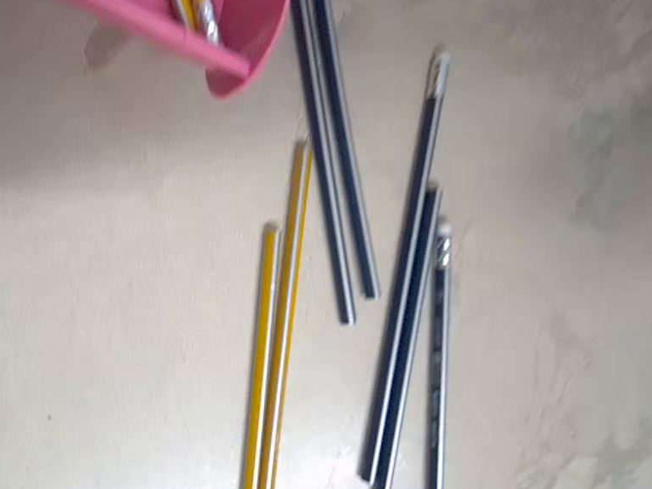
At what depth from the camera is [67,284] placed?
0.219 meters

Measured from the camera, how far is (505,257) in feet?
0.980

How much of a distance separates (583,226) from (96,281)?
0.237 meters

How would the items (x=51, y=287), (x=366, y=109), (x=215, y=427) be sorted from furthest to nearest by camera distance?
(x=366, y=109) → (x=215, y=427) → (x=51, y=287)

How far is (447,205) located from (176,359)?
14.2cm

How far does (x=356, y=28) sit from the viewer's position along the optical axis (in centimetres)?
26.9

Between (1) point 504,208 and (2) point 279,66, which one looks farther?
(1) point 504,208

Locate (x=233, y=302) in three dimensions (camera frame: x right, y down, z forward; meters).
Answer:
(-0.042, 0.024, 0.247)

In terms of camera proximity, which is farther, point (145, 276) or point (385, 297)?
point (385, 297)

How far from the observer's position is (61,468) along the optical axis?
0.712 feet

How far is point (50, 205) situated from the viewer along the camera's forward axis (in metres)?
0.217

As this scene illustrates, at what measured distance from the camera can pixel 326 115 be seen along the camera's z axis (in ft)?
0.857

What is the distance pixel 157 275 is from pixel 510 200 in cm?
17.2

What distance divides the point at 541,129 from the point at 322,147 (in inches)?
4.43

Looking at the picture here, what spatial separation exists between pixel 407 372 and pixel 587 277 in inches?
4.23

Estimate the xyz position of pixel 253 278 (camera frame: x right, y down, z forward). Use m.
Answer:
(-0.033, 0.014, 0.250)

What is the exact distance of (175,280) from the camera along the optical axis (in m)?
0.237

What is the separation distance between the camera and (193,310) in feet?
0.786

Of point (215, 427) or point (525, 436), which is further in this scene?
point (525, 436)

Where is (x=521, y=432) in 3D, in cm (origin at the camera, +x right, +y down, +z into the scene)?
(9.4, 8.9, 30.2)

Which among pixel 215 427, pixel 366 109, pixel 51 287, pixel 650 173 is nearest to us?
pixel 51 287

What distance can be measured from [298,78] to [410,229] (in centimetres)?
8.1

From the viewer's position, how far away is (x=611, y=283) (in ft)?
1.057
